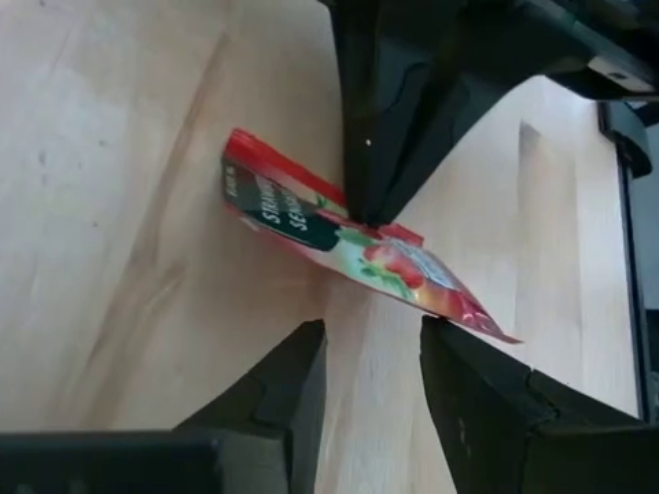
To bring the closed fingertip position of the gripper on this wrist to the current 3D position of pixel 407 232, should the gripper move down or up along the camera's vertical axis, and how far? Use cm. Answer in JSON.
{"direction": "up", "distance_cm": 2.5}

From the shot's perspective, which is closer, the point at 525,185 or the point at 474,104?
the point at 474,104

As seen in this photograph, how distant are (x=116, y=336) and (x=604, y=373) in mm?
206

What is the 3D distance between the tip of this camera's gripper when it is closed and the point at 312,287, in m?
0.030

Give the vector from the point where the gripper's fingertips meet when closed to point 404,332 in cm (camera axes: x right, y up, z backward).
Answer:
(1.5, -0.8, -3.8)

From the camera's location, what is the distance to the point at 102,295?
0.104m

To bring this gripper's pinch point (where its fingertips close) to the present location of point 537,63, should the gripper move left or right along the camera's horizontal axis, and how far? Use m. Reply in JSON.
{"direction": "right", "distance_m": 0.051}

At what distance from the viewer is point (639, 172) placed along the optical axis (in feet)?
0.922

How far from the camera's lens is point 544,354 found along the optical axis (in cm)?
18.3

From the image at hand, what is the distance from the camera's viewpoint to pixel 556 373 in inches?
7.24

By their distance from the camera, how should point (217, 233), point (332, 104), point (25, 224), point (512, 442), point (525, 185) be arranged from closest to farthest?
point (512, 442)
point (25, 224)
point (217, 233)
point (332, 104)
point (525, 185)

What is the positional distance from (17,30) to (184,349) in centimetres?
8.9

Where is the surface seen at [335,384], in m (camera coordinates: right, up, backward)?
(0.002, -0.040, -0.129)

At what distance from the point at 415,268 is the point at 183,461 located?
0.283ft

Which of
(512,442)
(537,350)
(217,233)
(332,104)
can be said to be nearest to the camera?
(512,442)

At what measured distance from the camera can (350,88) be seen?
134 mm

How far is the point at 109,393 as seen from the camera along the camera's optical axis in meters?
0.100

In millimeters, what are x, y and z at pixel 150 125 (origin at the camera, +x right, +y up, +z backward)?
(-49, 33, -120)

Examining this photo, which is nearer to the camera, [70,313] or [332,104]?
[70,313]

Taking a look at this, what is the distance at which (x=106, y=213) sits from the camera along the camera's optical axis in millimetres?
109

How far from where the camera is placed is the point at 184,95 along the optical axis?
0.419 feet

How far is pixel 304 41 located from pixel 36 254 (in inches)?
4.34

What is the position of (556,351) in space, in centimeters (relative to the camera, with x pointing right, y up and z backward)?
(9.6, -4.5, -18.7)

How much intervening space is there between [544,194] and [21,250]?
20.8 cm

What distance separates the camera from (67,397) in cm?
9.5

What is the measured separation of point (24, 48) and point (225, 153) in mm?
54

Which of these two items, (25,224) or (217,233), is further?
(217,233)
